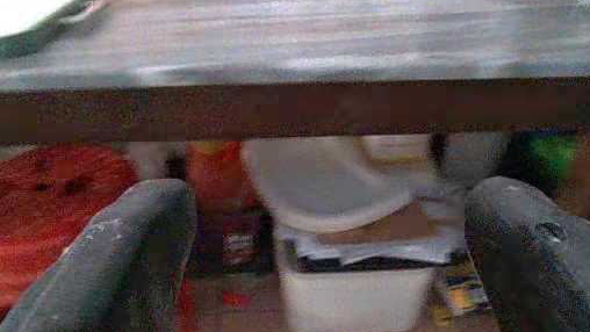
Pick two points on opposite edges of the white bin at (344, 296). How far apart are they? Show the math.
Real span ≈ 30.0 cm
Opposite edges: (281, 286), (421, 310)
Span in pixels = √((421 - 281)² + (310 - 286)²) = 142 px
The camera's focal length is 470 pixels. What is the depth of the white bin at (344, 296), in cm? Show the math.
Depth = focal length · real span / span in pixels = 470 · 30.0 / 142 = 99.3 cm
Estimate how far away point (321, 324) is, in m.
1.00
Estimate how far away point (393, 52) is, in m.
0.48
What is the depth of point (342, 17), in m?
0.59
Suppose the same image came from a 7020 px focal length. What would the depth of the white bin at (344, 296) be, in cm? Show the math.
Depth = focal length · real span / span in pixels = 7020 · 30.0 / 142 = 1483.1 cm
